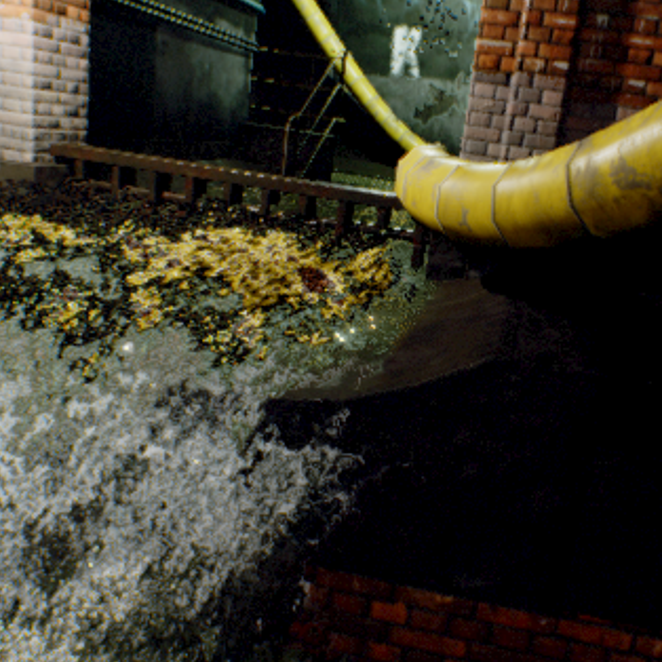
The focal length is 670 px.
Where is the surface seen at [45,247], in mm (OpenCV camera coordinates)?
(-1838, -568, 4851)

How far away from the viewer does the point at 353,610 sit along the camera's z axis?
2.91m

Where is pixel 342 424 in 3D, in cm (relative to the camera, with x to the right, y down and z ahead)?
(6, 35, 260)

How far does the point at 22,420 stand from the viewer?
11.0 ft

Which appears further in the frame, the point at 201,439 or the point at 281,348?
the point at 281,348

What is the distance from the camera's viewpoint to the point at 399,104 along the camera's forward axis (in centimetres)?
1408

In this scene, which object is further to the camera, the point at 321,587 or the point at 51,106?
the point at 51,106

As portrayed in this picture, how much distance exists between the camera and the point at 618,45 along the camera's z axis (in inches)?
156

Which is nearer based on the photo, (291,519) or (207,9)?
(291,519)

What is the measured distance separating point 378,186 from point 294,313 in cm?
959

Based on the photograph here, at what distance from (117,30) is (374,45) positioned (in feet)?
26.2

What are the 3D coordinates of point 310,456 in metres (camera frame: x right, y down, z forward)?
(-0.06, 0.48, 2.67)

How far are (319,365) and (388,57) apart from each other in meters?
12.4

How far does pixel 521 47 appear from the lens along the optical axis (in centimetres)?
406

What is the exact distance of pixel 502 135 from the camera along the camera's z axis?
172 inches

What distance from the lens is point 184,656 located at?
3220 mm

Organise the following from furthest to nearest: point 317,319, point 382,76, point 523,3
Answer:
1. point 382,76
2. point 523,3
3. point 317,319

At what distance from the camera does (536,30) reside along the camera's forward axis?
13.1 ft

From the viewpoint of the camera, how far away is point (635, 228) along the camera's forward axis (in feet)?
7.56

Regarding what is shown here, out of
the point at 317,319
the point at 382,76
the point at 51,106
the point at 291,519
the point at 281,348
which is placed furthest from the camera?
the point at 382,76

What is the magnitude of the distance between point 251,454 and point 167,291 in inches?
83.2

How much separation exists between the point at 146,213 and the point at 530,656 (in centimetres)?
452

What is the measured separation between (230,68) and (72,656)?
313 inches
